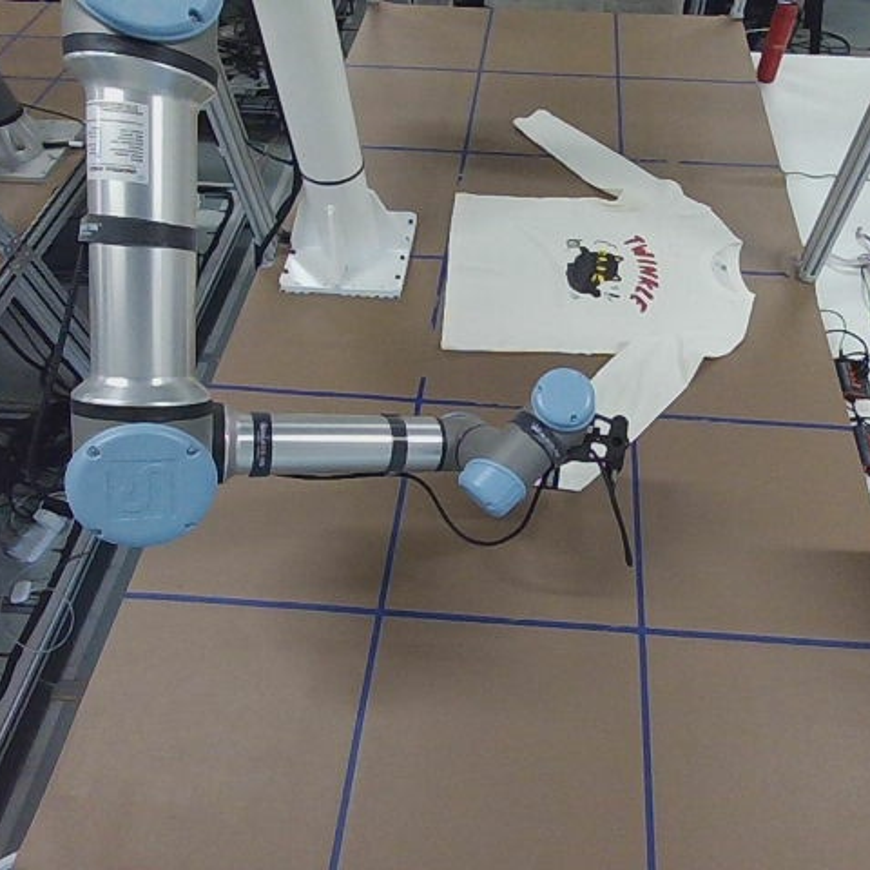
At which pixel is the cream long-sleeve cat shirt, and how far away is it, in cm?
(646, 276), 145.1 cm
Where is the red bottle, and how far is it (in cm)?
(782, 29), 197.8 cm
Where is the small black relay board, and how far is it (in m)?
(854, 374), 1.384 m
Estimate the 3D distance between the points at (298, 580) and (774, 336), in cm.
101.5
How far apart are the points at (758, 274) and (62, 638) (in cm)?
199.2
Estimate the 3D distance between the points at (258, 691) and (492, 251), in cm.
99.4
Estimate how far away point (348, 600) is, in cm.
103.2
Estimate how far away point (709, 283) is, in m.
1.44
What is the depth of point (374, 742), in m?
0.92
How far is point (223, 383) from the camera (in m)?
1.28
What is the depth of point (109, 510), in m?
0.57
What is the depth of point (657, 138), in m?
1.77
